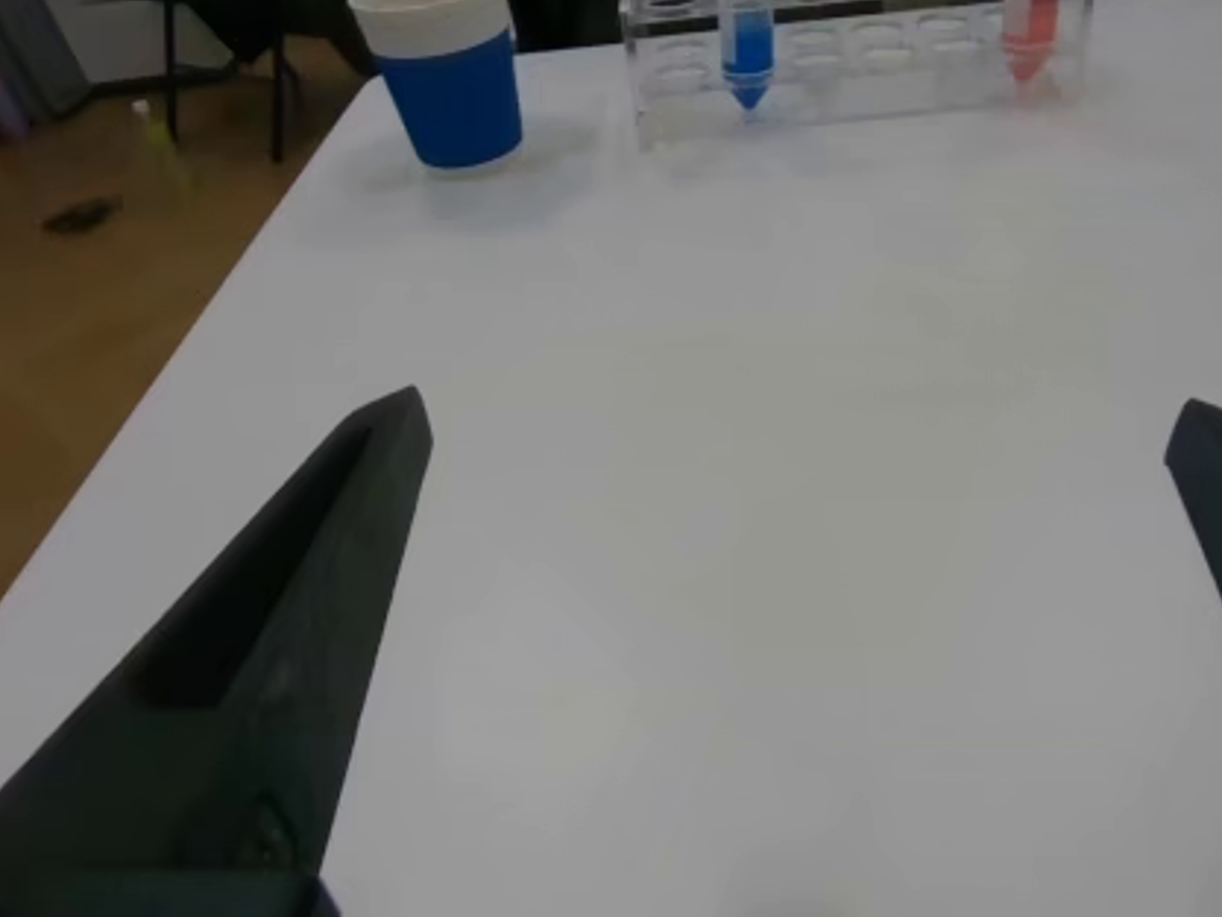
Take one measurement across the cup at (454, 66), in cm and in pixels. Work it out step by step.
Real size ≈ 6.3 cm
Edge pixels: (384, 77), (512, 57)
Size in the image = √((512 - 384)² + (77 - 57)²) = 130 px
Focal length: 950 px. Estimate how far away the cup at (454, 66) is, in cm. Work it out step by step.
Distance = focal length · real size / size in the image = 950 · 6.3 / 130 = 46.0 cm
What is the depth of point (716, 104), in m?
0.529
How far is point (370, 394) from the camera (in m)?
0.374
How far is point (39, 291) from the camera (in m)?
1.955
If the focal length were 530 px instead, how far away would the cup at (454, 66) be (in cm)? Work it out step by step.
Distance = focal length · real size / size in the image = 530 · 6.3 / 130 = 25.7 cm
